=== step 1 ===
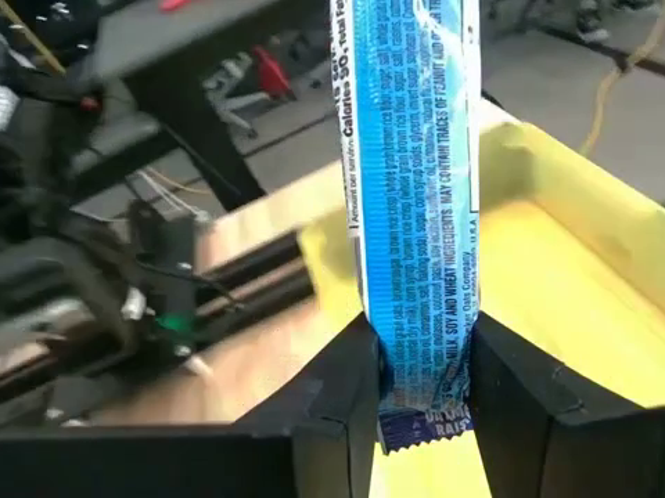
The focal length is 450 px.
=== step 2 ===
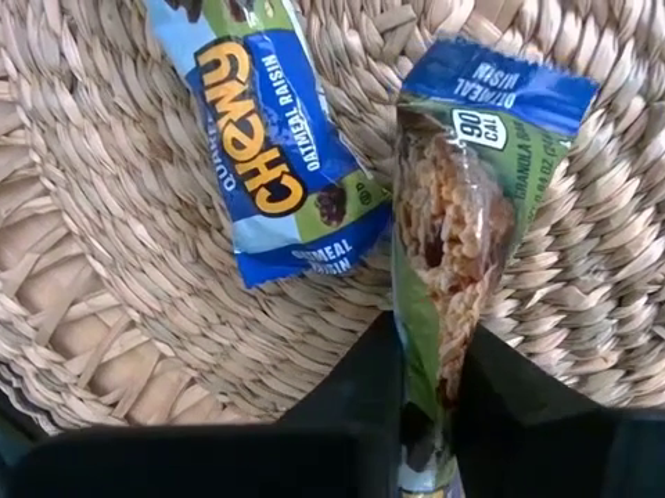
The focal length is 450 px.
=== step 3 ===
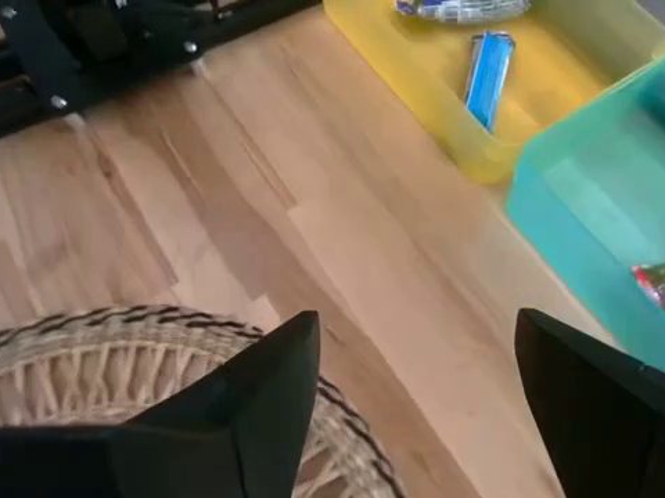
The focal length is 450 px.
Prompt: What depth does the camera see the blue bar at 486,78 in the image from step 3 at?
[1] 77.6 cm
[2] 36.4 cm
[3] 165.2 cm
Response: [2]

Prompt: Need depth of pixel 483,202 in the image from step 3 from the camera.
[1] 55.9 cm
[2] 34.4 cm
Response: [2]

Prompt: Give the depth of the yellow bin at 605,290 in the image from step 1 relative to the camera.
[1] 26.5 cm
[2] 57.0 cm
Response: [1]

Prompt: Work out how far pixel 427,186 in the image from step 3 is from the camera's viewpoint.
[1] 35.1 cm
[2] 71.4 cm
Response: [1]

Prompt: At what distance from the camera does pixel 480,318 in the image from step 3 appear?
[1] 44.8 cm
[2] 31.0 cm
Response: [2]

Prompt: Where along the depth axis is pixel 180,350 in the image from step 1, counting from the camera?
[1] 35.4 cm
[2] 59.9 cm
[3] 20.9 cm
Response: [1]

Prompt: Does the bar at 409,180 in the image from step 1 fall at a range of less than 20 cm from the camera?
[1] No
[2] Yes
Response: [2]

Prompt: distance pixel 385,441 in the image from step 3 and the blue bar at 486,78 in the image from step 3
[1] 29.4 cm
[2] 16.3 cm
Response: [1]

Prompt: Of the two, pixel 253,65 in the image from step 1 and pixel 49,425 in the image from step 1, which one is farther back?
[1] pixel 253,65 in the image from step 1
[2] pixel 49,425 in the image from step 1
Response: [1]

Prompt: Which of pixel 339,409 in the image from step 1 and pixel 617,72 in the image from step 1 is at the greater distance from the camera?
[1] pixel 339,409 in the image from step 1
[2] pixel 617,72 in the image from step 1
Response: [2]

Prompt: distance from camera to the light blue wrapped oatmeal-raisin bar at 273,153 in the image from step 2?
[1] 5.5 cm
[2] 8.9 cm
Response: [2]

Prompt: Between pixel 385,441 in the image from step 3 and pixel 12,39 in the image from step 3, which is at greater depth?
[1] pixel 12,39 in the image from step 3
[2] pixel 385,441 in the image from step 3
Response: [1]

